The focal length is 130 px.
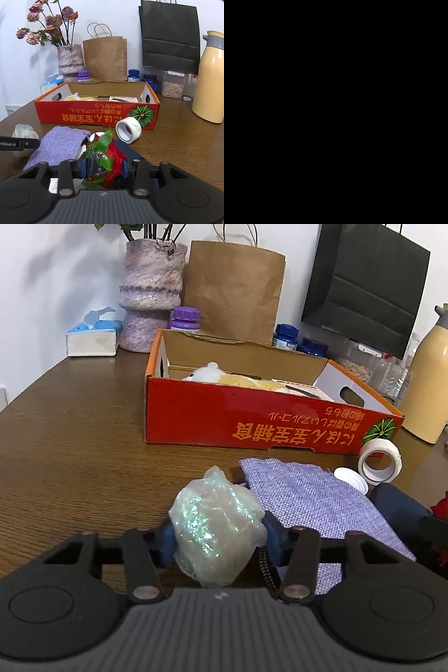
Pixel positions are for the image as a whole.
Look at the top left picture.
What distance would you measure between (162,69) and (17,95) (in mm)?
1086

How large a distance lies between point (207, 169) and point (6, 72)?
53.03 inches

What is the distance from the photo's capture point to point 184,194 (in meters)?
0.046

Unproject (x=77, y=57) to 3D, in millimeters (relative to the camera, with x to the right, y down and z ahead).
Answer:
(-164, -265, 566)

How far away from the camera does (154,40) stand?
17.63 inches

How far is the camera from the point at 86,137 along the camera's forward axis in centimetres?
24.5

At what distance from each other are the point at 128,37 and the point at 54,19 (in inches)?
13.99

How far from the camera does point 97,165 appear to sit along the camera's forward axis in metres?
0.104

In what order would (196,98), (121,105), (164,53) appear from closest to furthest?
1. (121,105)
2. (196,98)
3. (164,53)

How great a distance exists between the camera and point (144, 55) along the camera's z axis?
48.2 centimetres

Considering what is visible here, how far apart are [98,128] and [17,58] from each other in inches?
36.40

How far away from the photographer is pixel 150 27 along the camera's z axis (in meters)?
0.430

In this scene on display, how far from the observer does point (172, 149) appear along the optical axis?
0.795 feet

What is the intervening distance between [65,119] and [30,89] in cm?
73.2

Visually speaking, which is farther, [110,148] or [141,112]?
[141,112]

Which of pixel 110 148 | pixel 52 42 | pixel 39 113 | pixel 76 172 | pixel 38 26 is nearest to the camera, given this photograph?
pixel 76 172

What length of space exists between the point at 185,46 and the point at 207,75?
0.186m

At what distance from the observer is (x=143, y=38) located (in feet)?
1.494

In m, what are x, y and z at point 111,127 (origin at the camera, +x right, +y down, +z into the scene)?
(0.000, 0.038, 0.315)

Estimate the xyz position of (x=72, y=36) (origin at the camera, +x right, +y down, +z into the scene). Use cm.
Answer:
(-20.8, -41.7, 58.9)

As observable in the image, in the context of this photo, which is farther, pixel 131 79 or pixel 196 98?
pixel 131 79

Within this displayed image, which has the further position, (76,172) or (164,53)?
(164,53)

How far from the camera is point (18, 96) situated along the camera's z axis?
0.883 m
